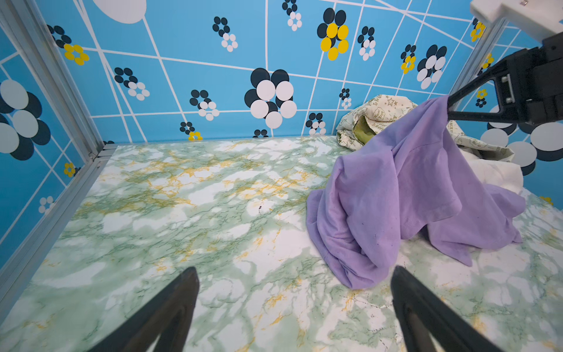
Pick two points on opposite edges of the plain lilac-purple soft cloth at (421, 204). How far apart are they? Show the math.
Real size ≈ 25.9 cm
Edges: (328, 265), (472, 172)
Apparent size = √((472 − 328)² + (265 − 172)²) = 171 px
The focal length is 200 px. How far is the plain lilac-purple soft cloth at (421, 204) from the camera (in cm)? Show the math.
Distance from the camera = focal length × real size / apparent size = 200 × 25.9 / 171 = 30.3 cm
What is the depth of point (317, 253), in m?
0.350
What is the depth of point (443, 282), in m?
0.336
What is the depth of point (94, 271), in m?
0.289
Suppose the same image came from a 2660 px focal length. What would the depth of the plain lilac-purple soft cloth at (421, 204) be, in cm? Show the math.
Distance from the camera = focal length × real size / apparent size = 2660 × 25.9 / 171 = 402.9 cm
